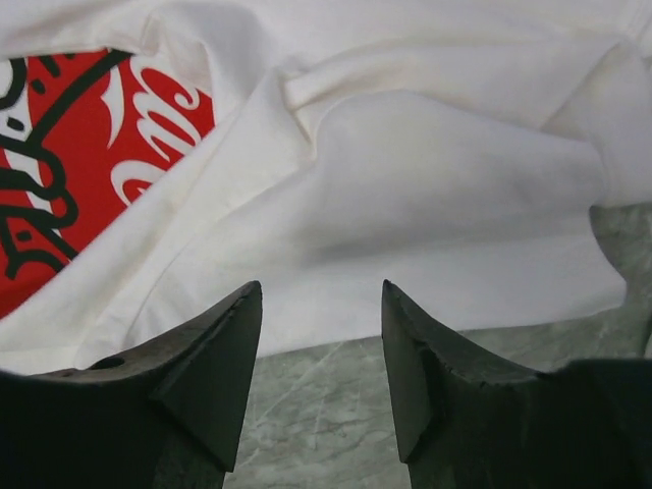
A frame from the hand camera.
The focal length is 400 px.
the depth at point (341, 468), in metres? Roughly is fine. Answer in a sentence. The distance between the lens and point (341, 468) is 0.26 metres.
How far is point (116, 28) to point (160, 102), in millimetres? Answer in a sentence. The segment joining point (116, 28) and point (160, 102) has a length of 38 millimetres.
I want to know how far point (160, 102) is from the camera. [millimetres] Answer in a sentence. The range from the camera to point (160, 102) is 209 millimetres.
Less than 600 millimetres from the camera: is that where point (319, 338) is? Yep
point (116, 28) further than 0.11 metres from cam Yep
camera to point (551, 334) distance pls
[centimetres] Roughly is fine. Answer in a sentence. The depth of point (551, 334) is 23 centimetres.
